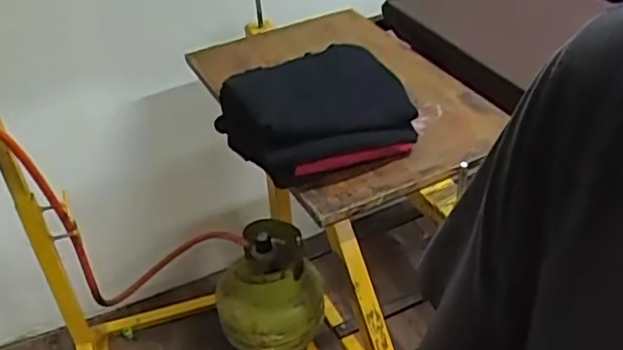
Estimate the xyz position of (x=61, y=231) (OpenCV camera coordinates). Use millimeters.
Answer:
(-504, 114, 1336)

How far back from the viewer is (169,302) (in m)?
1.87

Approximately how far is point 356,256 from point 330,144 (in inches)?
17.33

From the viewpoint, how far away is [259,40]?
1432 mm

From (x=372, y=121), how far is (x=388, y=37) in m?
0.56

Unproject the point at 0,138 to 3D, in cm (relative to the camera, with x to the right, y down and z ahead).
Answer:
(-50.7, -5.9, 108.1)

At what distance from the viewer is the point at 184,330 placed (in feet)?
5.74

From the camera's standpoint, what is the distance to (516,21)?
181.6 centimetres

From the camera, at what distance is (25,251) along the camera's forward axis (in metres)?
1.66

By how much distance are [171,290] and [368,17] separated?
0.97 metres

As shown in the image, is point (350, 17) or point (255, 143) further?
point (350, 17)

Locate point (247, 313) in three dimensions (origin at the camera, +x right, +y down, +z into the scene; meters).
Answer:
(-0.144, 0.309, 1.486)

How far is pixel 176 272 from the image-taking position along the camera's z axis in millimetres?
1909

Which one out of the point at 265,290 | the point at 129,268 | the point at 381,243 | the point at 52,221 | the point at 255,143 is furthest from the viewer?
the point at 381,243

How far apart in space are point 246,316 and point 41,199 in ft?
1.68

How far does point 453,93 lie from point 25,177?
78.1cm

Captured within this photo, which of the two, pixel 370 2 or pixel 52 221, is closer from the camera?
pixel 52 221

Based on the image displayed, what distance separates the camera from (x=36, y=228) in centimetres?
131.0

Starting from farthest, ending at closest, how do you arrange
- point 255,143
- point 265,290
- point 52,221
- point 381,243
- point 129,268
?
point 381,243
point 129,268
point 265,290
point 52,221
point 255,143

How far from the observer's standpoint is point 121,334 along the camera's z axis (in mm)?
1766

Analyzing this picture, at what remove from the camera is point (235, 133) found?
1.06m

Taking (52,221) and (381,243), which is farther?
(381,243)

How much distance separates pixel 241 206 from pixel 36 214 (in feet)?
2.25
